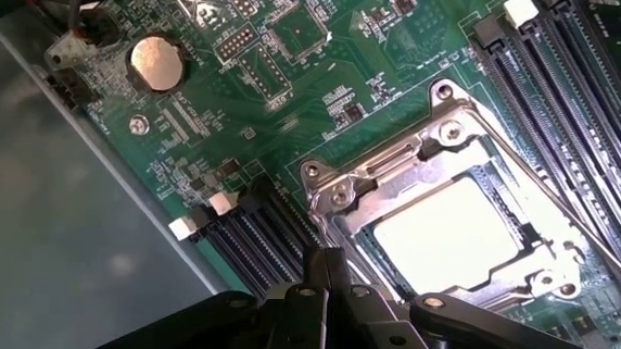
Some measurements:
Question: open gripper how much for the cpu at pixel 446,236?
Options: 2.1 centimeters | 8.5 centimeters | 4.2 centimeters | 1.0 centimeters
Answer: 4.2 centimeters

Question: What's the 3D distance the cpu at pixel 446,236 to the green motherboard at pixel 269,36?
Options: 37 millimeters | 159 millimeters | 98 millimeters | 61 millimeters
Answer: 98 millimeters

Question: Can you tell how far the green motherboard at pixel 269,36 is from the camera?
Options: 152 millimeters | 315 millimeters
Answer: 152 millimeters

